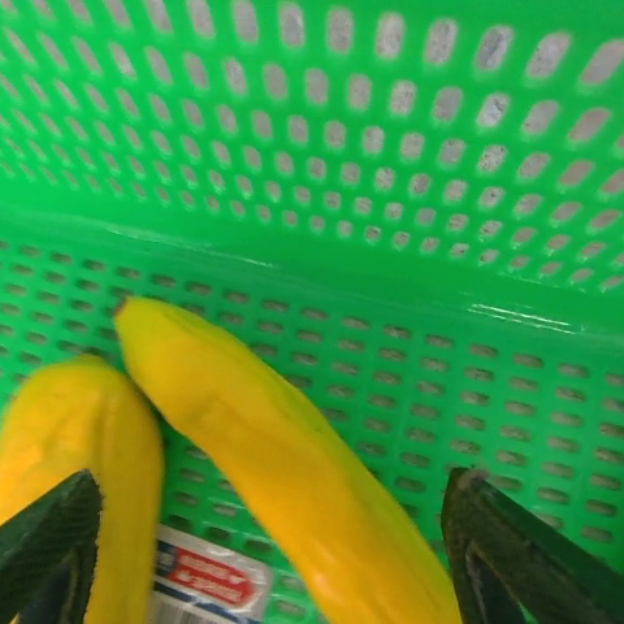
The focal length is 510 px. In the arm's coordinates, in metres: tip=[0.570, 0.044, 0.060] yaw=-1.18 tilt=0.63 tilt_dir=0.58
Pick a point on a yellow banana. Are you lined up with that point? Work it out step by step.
Yellow banana: pixel (280, 449)
Spot straight below the gripper: (286, 476)
Offset right in the picture ≈ -0.002 m
Offset up in the picture ≈ 0.006 m
Picture right, in the arm's axes = (cos(yaw), sin(yaw)) = (cos(-1.18), sin(-1.18)) = (0.381, -0.925)
Picture up, in the arm's axes = (-sin(yaw), cos(yaw)) = (0.925, 0.381)
Move = offset right × picture right + offset up × picture up = -0.002 × (0.381, -0.925) + 0.006 × (0.925, 0.381) = (0.005, 0.004) m
Goal = tip + move = (0.570, 0.044) + (0.005, 0.004) = (0.575, 0.048) m
Length of the move = √(0.005² + 0.004²) = 0.006 m
Lined up (within 0.02 m)? 0.006 < 0.02, so yes
